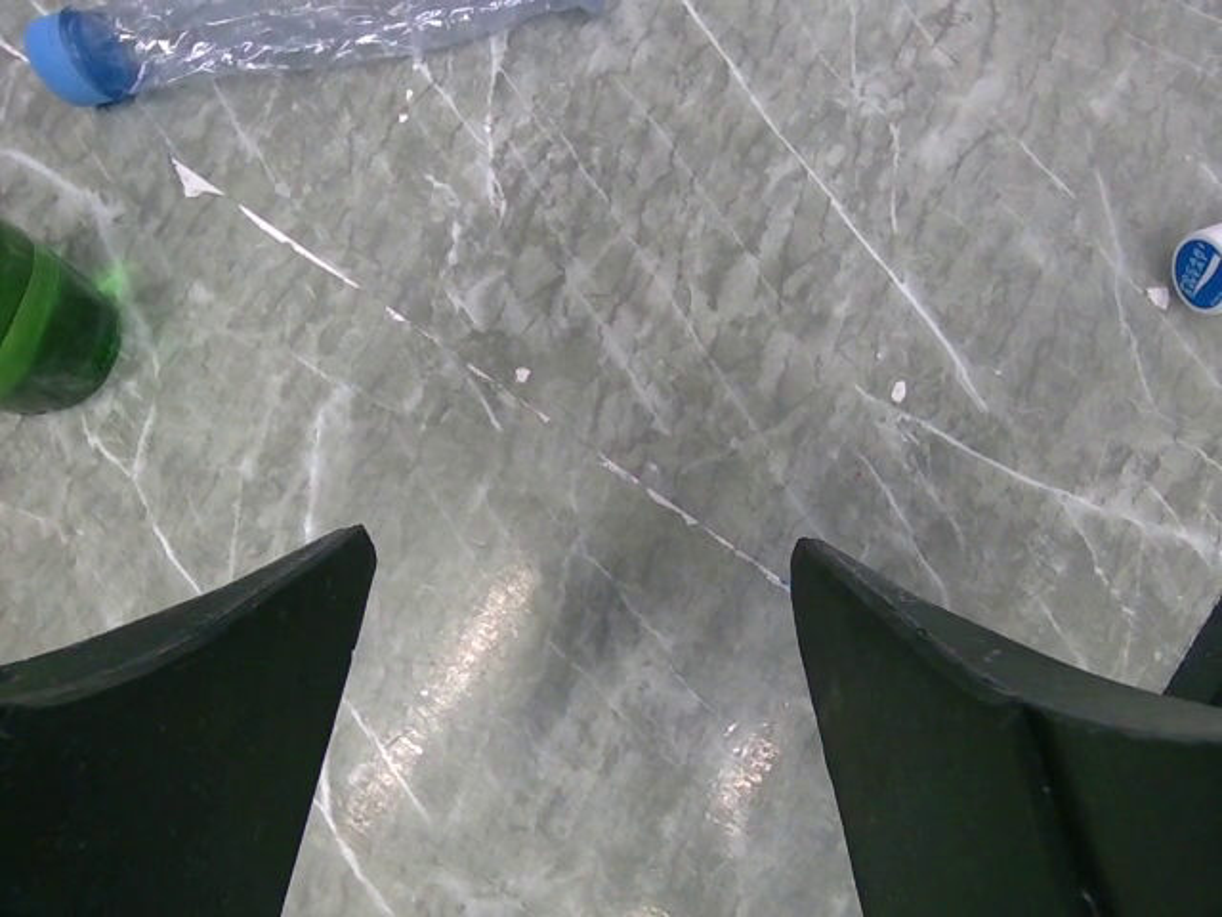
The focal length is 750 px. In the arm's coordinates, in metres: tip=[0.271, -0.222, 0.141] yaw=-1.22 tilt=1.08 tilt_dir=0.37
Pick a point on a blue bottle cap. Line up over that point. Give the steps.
Blue bottle cap: at (83, 75)
Where the gripper would land: (610, 579)
Offset right in the picture ≈ -0.206 m
Offset up in the picture ≈ 0.190 m
Picture right, in the arm's axes = (cos(yaw), sin(yaw)) = (cos(-1.22), sin(-1.22)) = (0.344, -0.939)
Picture up, in the arm's axes = (-sin(yaw), cos(yaw)) = (0.939, 0.344)
Move = offset right × picture right + offset up × picture up = -0.206 × (0.344, -0.939) + 0.190 × (0.939, 0.344) = (0.108, 0.259) m
New position = tip + move = (0.271, -0.222) + (0.108, 0.259) = (0.379, 0.037) m
Distance to move = √(0.108² + 0.259²) = 0.281 m
Lined up to begin with (within 0.02 m)? 0.281 ≥ 0.02, so no
